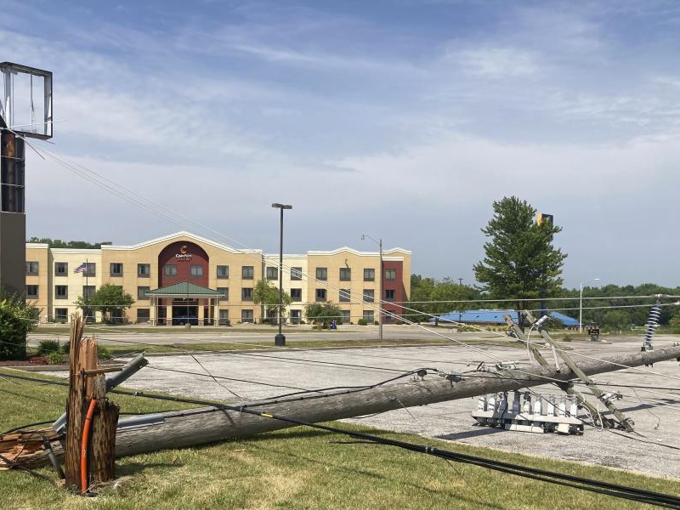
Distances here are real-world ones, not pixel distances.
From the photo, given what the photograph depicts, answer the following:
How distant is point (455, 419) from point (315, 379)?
8865mm

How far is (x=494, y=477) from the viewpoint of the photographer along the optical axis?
946 cm

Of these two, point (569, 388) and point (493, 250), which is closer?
point (569, 388)

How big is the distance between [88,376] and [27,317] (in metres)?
21.1

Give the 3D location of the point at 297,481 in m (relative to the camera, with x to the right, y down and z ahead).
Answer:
(-0.54, 2.88, 8.82)

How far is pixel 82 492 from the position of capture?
7.93 meters

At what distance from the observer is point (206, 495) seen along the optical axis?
8101 millimetres

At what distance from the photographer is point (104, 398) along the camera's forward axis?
809 cm

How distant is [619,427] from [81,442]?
11290 millimetres

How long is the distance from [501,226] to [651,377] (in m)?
43.0

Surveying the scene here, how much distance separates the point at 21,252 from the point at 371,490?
75.0ft

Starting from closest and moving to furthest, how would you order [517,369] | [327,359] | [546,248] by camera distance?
[517,369], [327,359], [546,248]

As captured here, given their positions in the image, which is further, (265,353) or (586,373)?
(265,353)

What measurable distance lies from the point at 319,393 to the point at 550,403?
5249mm

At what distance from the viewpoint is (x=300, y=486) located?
339 inches

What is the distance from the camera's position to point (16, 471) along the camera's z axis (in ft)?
28.8

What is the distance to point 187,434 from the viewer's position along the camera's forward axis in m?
10.1

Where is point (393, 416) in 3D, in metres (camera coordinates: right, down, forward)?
(1.19, 3.55, 15.29)

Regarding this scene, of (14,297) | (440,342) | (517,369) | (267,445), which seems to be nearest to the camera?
(267,445)

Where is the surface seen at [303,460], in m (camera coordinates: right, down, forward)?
(-0.52, 2.96, 9.98)

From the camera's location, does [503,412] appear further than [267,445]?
Yes

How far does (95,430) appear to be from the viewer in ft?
26.4

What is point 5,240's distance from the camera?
87.6 ft
